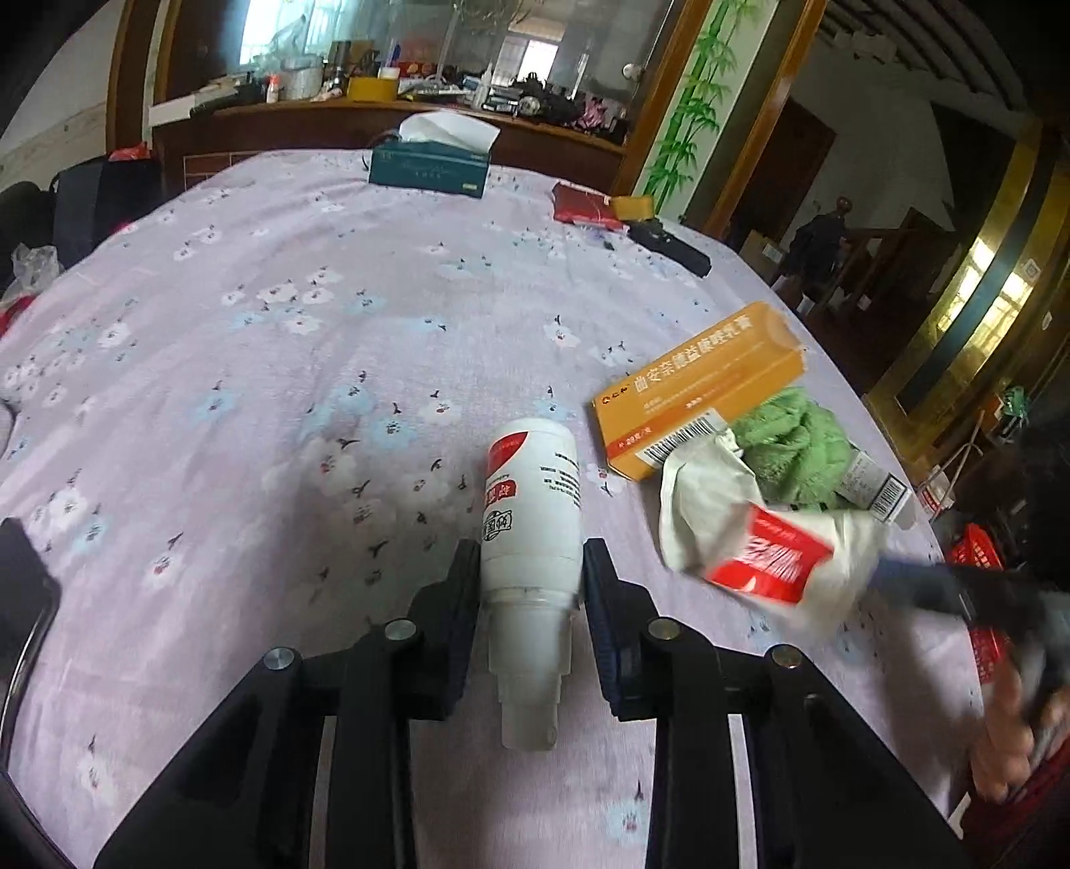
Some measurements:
Q1. Distance of the white plastic bottle seen at (532, 515) relative to the floral lilac tablecloth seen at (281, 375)?
A1. 16.2 centimeters

Q2. I need the width of the white plastic bottle.
A2. 2.6 centimeters

Q3. Seen from the camera, which is farther off, the orange carton or the red packet?
A3. The red packet

Q4. Between the teal tissue box seen at (429, 171) and the green cloth seen at (796, 448), what's the distance?
A4. 47.3 centimeters

